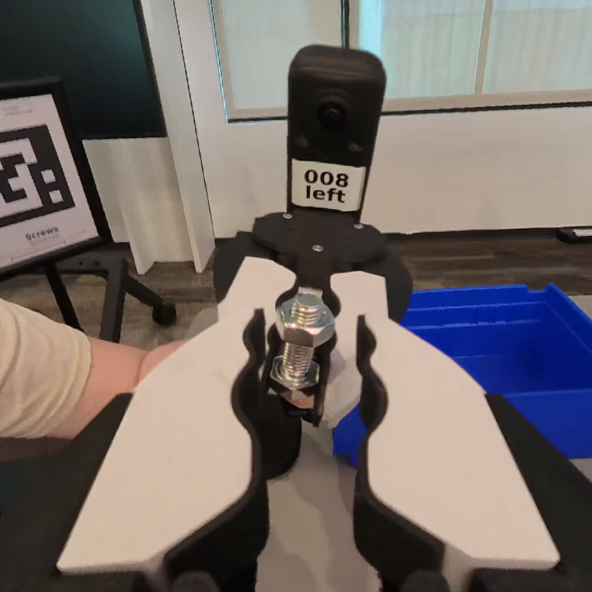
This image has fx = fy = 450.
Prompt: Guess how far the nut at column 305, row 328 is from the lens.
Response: Roughly 138 millimeters.

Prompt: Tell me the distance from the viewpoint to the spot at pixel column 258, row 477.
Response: Roughly 74 millimeters.

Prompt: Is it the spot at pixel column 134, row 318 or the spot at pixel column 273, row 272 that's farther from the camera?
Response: The spot at pixel column 134, row 318.

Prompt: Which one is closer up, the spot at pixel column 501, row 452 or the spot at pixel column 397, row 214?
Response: The spot at pixel column 501, row 452.

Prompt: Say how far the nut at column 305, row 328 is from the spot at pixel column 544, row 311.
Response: Roughly 537 millimeters.

